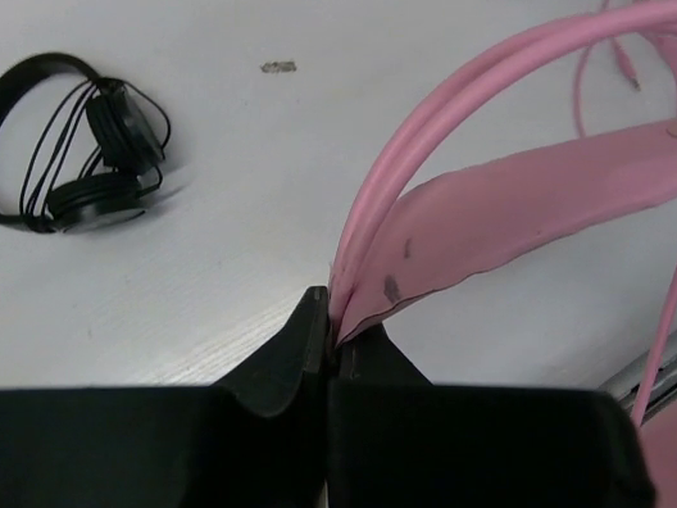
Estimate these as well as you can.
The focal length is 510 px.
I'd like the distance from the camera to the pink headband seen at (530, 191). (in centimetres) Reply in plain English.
I'd estimate 11.3cm.
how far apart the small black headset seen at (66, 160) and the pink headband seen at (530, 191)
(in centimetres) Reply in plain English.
Looks like 43.1cm.
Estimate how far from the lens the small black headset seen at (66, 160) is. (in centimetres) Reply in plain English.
The small black headset seen at (66, 160) sits about 43.8cm away.
